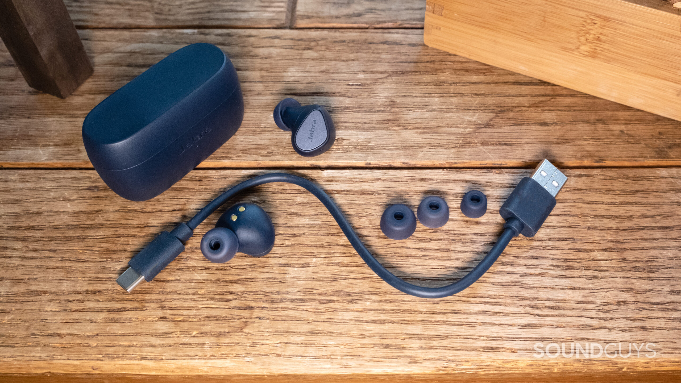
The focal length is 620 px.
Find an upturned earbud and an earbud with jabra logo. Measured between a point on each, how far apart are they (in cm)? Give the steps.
Upturned earbud: at (239, 234), depth ≈ 21.9 cm
Earbud with jabra logo: at (306, 127), depth ≈ 24.2 cm
Difference in the image plane ≈ 4.6 cm
Depth difference = 24.2 − 21.9 = 2.3 cm
Straight-line distance = √(difference in the image plane² + depth difference²) = √(4.6² + 2.3²) = 5.1 cm
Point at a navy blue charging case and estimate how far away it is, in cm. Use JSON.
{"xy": [164, 122], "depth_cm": 21.9}
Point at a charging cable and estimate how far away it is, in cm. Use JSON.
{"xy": [515, 214], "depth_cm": 22.5}
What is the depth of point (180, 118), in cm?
22.3
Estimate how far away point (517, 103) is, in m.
0.263
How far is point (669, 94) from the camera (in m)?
0.246
